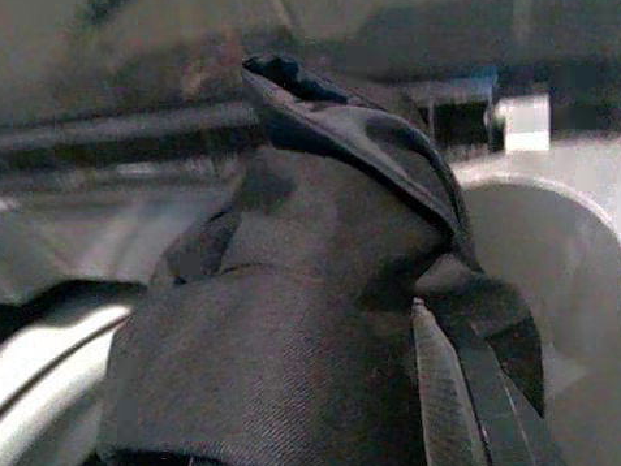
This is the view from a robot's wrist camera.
Q: If you stretched a string from point column 16, row 142 straight to point column 611, row 116, how long would it be in mm?
A: About 322 mm, straight-line.
Q: Is the camera closer to point column 350, row 465 than to point column 266, row 38?
A: yep
Q: In the actual world, point column 185, row 340 is how far from point column 350, row 465 in mm?
A: I'd say 31 mm.
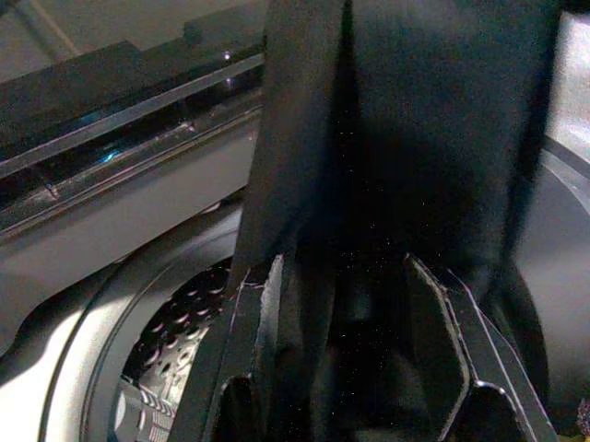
Q: If you stretched a string from point column 197, row 106 straight to point column 65, row 142, how long would it be in mm?
A: About 92 mm, straight-line.
Q: In the actual world, point column 17, row 126 is how far from point column 37, row 150 in mm?
A: I'd say 16 mm.
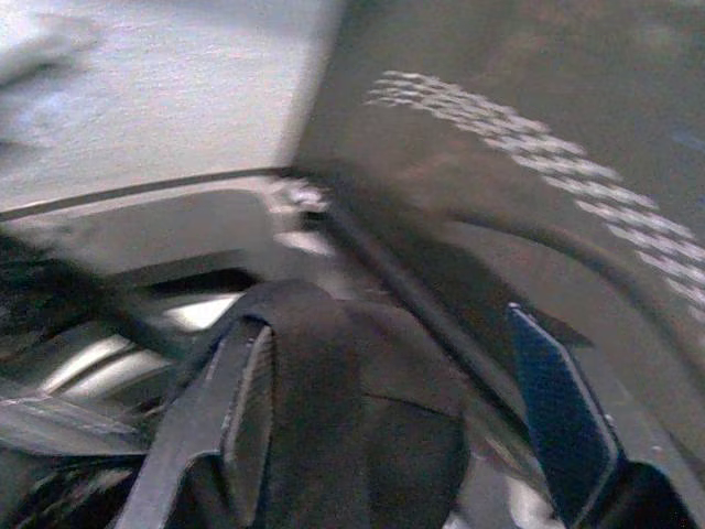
Q: If you stretched a string from point column 380, row 173 straight to point column 633, row 30, how long would it be in mm?
A: About 186 mm, straight-line.
Q: In the actual world, point column 576, row 294 is how far from point column 421, row 21 in mm?
A: I'd say 198 mm.
